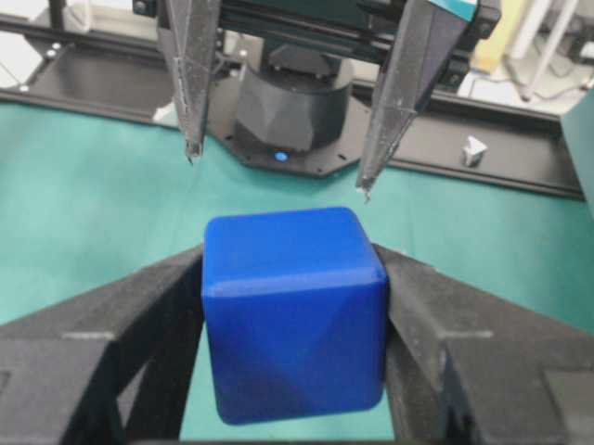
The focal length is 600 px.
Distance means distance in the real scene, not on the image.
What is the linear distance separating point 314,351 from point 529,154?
671 mm

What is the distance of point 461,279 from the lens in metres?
0.580

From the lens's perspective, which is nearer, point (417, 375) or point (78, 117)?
point (417, 375)

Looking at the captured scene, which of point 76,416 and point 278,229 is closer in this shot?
point 76,416

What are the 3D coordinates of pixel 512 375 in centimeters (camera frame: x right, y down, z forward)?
(2.9, 1.9, 8.0)

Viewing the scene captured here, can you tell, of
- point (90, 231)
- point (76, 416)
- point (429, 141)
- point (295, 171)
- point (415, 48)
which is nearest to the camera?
point (76, 416)

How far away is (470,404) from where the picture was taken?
0.084 m

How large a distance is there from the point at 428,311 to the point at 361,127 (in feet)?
1.904

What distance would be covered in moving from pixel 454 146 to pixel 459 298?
62.3cm

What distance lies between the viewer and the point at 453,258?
598 millimetres

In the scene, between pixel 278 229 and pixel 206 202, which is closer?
pixel 278 229

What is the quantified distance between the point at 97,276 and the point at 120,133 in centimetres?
18.7

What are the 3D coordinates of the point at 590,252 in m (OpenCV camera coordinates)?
(0.316, 0.022, 0.638)

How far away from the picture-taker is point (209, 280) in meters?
0.117

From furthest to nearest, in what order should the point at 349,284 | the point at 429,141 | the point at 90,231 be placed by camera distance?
1. the point at 429,141
2. the point at 90,231
3. the point at 349,284

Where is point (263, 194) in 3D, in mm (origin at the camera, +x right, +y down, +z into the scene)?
(-29, -38, 611)

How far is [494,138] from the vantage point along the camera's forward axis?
0.726 m

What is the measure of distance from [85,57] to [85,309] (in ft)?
2.204

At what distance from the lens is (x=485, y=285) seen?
1.907ft

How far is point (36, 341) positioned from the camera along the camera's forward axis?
0.086 meters

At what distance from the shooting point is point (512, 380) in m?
0.079

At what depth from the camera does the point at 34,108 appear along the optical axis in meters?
0.628

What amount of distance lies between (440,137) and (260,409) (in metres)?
0.624
